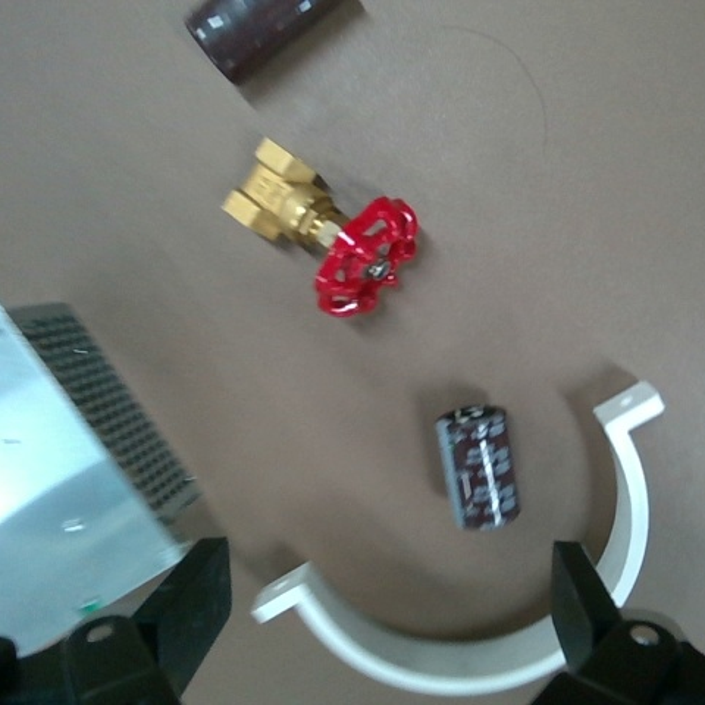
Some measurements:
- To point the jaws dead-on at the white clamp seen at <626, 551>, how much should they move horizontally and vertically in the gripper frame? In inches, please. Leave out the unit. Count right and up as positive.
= [4, -1]
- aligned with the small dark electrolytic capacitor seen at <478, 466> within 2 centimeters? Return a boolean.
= false
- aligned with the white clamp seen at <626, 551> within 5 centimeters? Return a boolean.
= false
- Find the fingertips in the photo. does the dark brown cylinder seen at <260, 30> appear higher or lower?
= higher
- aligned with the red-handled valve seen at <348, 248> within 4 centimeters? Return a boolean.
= false
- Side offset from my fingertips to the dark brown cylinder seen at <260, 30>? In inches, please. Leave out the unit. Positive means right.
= -2
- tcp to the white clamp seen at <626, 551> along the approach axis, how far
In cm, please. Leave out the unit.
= 7
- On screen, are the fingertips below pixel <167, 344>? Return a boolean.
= true
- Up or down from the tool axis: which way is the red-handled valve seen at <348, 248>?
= up
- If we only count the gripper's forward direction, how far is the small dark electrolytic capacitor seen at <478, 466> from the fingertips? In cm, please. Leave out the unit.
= 7
